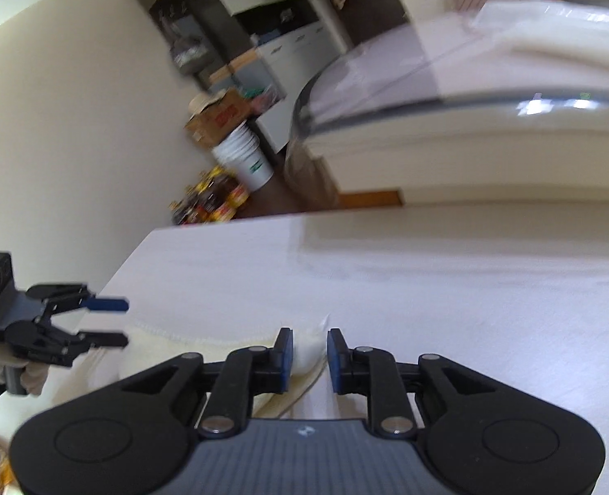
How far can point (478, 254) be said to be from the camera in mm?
190

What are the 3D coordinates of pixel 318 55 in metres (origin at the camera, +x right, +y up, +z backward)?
(0.128, 1.828, -2.475)

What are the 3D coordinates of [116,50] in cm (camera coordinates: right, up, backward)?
(-128.0, 137.0, -144.7)

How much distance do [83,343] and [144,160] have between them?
185.6 centimetres

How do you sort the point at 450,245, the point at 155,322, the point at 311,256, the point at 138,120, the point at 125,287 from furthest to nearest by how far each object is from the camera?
the point at 138,120, the point at 125,287, the point at 155,322, the point at 311,256, the point at 450,245

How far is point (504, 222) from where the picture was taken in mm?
195

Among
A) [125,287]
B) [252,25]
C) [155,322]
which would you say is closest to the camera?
[155,322]

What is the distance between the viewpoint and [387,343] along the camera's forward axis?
0.180m

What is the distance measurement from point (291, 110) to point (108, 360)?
2.312 metres

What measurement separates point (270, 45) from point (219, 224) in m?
2.251

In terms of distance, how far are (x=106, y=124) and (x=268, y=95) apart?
1198mm

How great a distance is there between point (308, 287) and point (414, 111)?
0.537ft

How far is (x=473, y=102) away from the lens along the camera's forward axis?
165 millimetres

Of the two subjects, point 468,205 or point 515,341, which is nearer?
point 515,341

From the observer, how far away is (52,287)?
0.282 meters

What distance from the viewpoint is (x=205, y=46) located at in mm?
1859

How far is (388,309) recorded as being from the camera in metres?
0.199

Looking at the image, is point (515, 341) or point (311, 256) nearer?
point (515, 341)

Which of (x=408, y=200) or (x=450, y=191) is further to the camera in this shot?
(x=408, y=200)

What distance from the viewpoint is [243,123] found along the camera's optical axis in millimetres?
1999

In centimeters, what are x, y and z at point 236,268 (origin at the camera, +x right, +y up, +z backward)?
(-7.6, -2.4, -33.4)

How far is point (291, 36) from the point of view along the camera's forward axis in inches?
86.71

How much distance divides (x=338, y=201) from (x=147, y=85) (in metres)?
2.087
